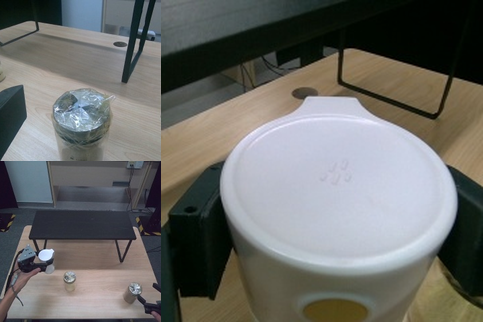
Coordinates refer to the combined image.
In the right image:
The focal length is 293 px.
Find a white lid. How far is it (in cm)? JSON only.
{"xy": [338, 187], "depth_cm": 7.3}
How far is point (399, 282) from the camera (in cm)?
6.3
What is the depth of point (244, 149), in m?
0.09
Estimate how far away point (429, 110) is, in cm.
54.7
